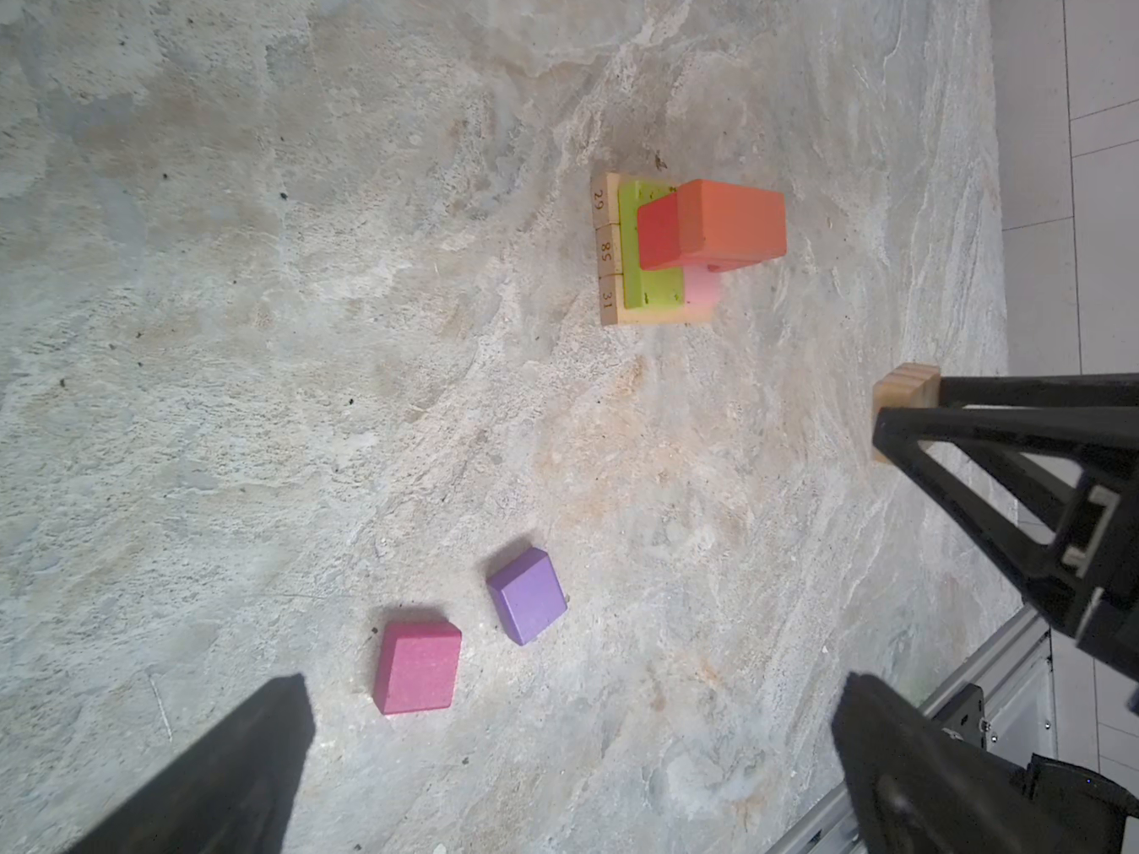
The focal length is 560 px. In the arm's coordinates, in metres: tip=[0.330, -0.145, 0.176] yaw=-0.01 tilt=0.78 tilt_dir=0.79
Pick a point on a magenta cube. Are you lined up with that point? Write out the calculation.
Magenta cube: pixel (419, 658)
Going straight down, the gripper lands at: (332, 537)
Error right in the picture ≈ 0.032 m
Error up in the picture ≈ -0.048 m
Picture right, in the arm's axes = (cos(yaw), sin(yaw)) = (cos(-0.01), sin(-0.01)) = (1.000, -0.010)
Picture up, in the arm's axes = (-sin(yaw), cos(yaw)) = (0.010, 1.000)
Move = error right * picture right + error up * picture up = 0.032 * (1.000, -0.010) + (-0.048) * (0.010, 1.000) = (0.032, -0.048) m
Goal = tip + move = (0.330, -0.145) + (0.032, -0.048) = (0.362, -0.193) m
Distance to move = sqrt(0.032^2 + (-0.048)^2) = 0.058 m
Lined up (within 0.02 m)? 0.058 >= 0.02, so no
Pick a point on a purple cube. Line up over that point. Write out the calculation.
Purple cube: pixel (526, 588)
Going straight down, the gripper lands at: (332, 537)
Error right in the picture ≈ 0.084 m
Error up in the picture ≈ -0.029 m
Picture right, in the arm's axes = (cos(yaw), sin(yaw)) = (cos(-0.01), sin(-0.01)) = (1.000, -0.010)
Picture up, in the arm's axes = (-sin(yaw), cos(yaw)) = (0.010, 1.000)
Move = error right * picture right + error up * picture up = 0.084 * (1.000, -0.010) + (-0.029) * (0.010, 1.000) = (0.084, -0.030) m
Goal = tip + move = (0.330, -0.145) + (0.084, -0.030) = (0.414, -0.175) m
Distance to move = sqrt(0.084^2 + (-0.030)^2) = 0.089 m
Already lined up (within 0.02 m)? 0.089 >= 0.02, so no
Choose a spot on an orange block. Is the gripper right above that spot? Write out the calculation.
Orange block: pixel (717, 226)
Going straight down, the gripper lands at: (332, 537)
Error right in the picture ≈ 0.147 m
Error up in the picture ≈ 0.127 m
Picture right, in the arm's axes = (cos(yaw), sin(yaw)) = (cos(-0.01), sin(-0.01)) = (1.000, -0.010)
Picture up, in the arm's axes = (-sin(yaw), cos(yaw)) = (0.010, 1.000)
Move = error right * picture right + error up * picture up = 0.147 * (1.000, -0.010) + 0.127 * (0.010, 1.000) = (0.148, 0.126) m
Goal = tip + move = (0.330, -0.145) + (0.148, 0.126) = (0.478, -0.019) m
Distance to move = sqrt(0.148^2 + 0.126^2) = 0.194 m
Lined up (within 0.02 m)? 0.194 >= 0.02, so no
